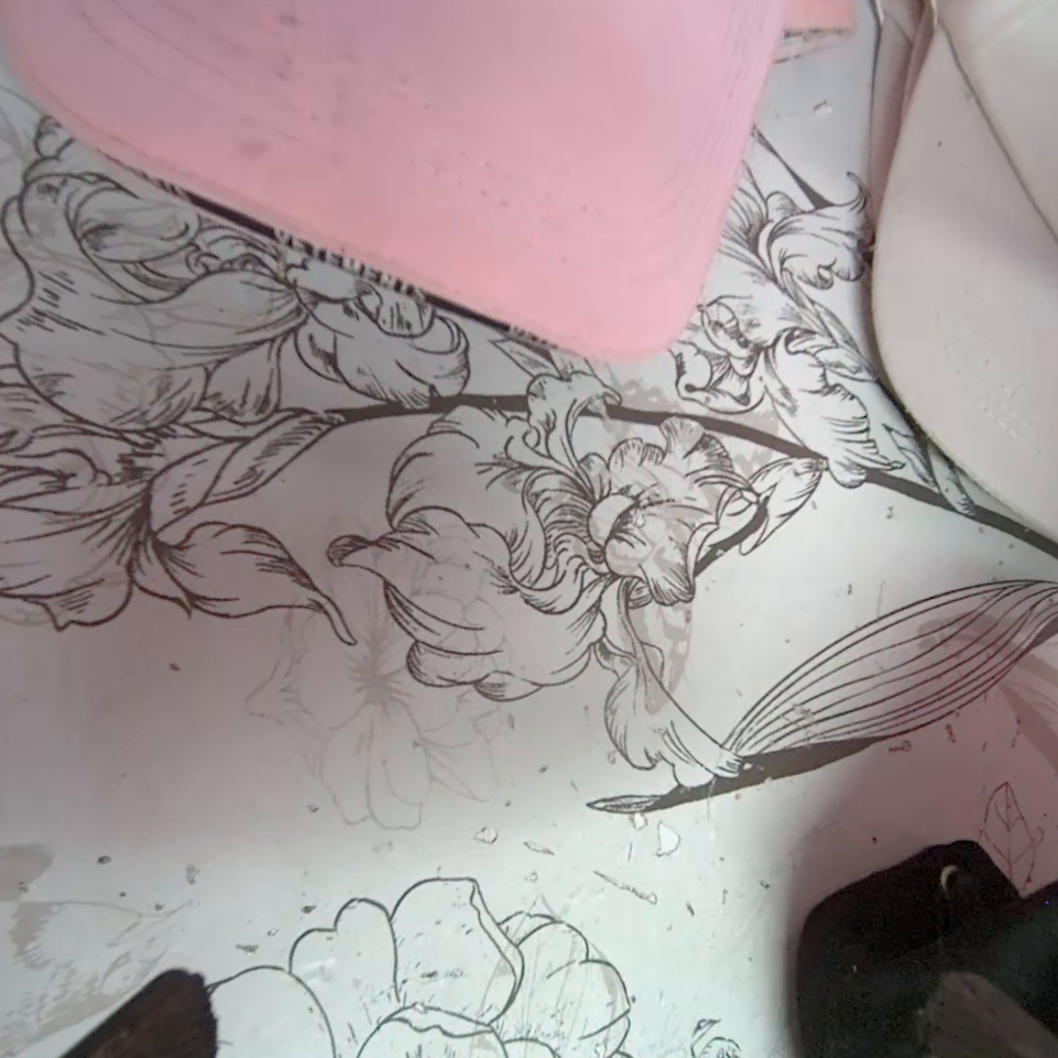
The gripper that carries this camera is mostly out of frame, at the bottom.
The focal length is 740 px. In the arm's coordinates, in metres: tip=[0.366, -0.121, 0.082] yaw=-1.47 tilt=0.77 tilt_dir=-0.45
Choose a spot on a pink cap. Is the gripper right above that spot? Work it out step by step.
Pink cap: pixel (410, 122)
Going straight down, the gripper lands at: (421, 902)
Gap right in the image ≈ -0.020 m
Gap up in the image ≈ 0.129 m
Image right, in the arm's axes = (cos(yaw), sin(yaw)) = (cos(-1.47), sin(-1.47)) = (0.101, -0.995)
Image up, in the arm's axes = (-sin(yaw), cos(yaw)) = (0.995, 0.101)
Move = gap right × image right + gap up × image up = -0.020 × (0.101, -0.995) + 0.129 × (0.995, 0.101) = (0.126, 0.033) m
New position = tip + move = (0.366, -0.121) + (0.126, 0.033) = (0.492, -0.088) m
Length of the move = √(0.126² + 0.033²) = 0.130 m
Lined up (within 0.02 m)? 0.130 ≥ 0.02, so no
